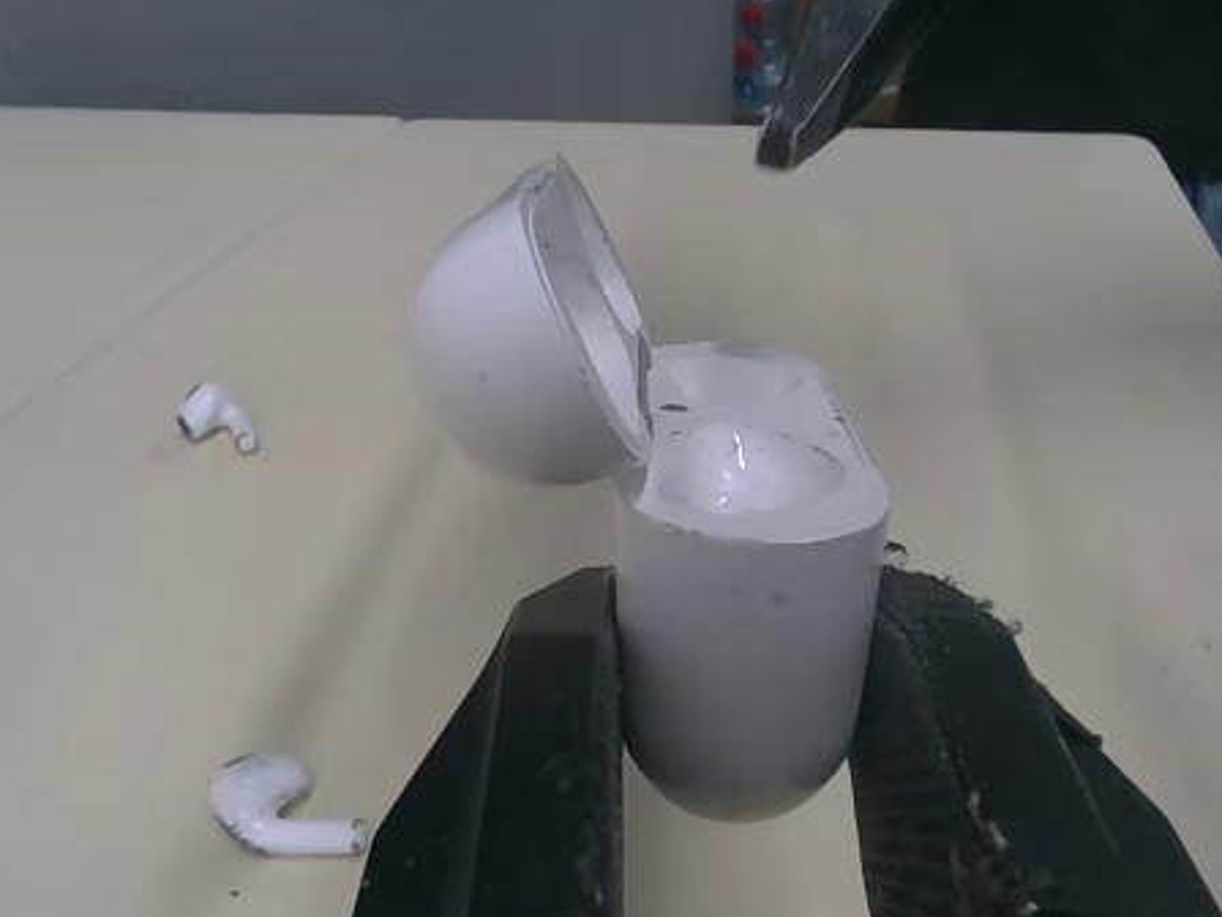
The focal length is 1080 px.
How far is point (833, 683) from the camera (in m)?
0.08
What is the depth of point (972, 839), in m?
0.06
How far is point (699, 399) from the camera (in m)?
0.09
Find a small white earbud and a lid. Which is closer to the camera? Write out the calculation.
Small white earbud: pixel (211, 410), depth ≈ 30.6 cm
Lid: pixel (530, 347), depth ≈ 7.2 cm
Comparison: 7.2 < 30.6
Closer: lid
